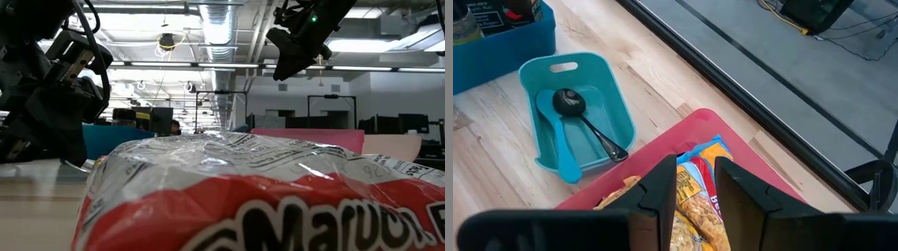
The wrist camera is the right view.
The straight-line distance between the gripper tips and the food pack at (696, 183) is 14.5cm.
